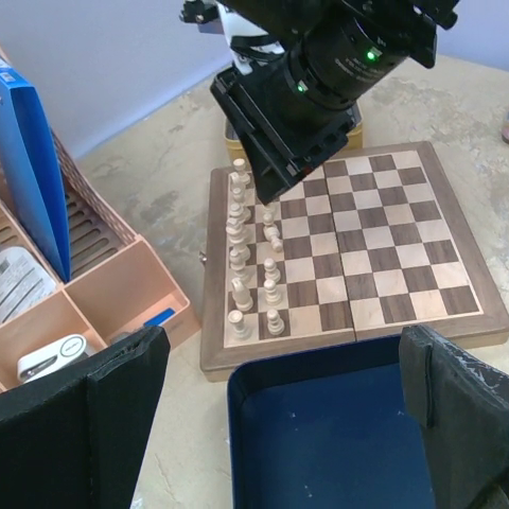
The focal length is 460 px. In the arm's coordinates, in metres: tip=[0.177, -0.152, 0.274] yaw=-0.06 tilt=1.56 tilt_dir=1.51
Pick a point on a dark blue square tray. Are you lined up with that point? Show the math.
Dark blue square tray: at (334, 436)
Going straight down, the gripper lands: below the picture
Gap right in the picture: about 0.000 m
Gap up in the picture: about 0.063 m
Picture right, in the arm's axes = (cos(yaw), sin(yaw)) = (cos(-0.06), sin(-0.06)) = (0.998, -0.060)
Picture up, in the arm's axes = (-sin(yaw), cos(yaw)) = (0.060, 0.998)
Move = gap right * picture right + gap up * picture up = 0.000 * (0.998, -0.060) + 0.063 * (0.060, 0.998) = (0.004, 0.063) m
Goal = tip + move = (0.177, -0.152) + (0.004, 0.063) = (0.181, -0.089) m
Distance to move = sqrt(0.004^2 + 0.063^2) = 0.063 m
Lined up (within 0.02 m)? 0.063 >= 0.02, so no
